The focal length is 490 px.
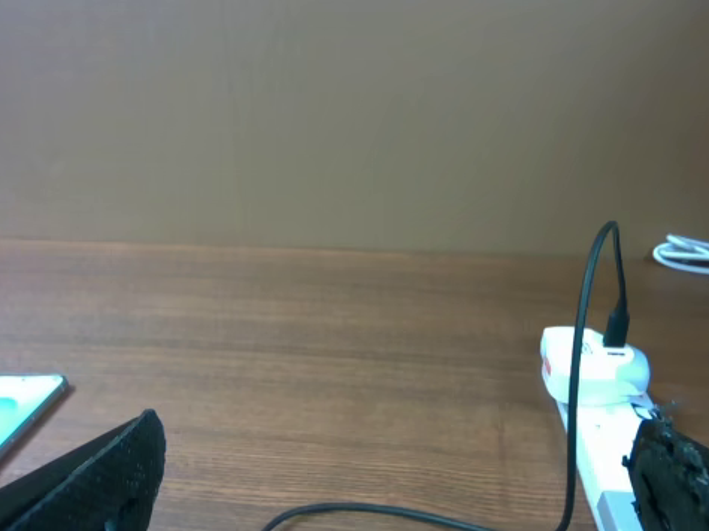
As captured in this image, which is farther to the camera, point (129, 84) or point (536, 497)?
point (129, 84)

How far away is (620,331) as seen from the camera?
32.7 cm

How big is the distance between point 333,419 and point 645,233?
478 millimetres

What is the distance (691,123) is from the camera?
525mm

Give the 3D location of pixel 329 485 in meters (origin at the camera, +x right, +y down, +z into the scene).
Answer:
(-0.015, 0.140, 0.309)

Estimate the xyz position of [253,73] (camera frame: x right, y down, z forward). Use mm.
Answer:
(-115, -220, 566)

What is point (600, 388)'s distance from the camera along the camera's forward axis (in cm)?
31.7

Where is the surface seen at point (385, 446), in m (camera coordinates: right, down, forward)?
(0.023, 0.126, 0.337)

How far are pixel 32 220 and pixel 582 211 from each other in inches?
28.63

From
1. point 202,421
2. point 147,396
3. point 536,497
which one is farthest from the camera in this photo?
point 147,396

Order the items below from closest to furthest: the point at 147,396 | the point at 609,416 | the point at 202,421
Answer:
the point at 609,416 → the point at 202,421 → the point at 147,396

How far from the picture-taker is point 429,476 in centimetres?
31.1

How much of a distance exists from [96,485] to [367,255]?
1.815 ft

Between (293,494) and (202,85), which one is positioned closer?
(293,494)

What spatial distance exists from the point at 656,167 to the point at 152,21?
60.7 cm

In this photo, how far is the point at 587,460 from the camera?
11.63 inches

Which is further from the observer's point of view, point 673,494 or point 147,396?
point 147,396

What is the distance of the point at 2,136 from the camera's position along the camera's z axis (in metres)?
0.639

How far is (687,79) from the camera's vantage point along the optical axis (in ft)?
1.661

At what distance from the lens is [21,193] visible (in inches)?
26.42

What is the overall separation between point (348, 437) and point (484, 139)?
38.4 centimetres

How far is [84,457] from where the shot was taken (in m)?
0.077

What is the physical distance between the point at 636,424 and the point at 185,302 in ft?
1.428
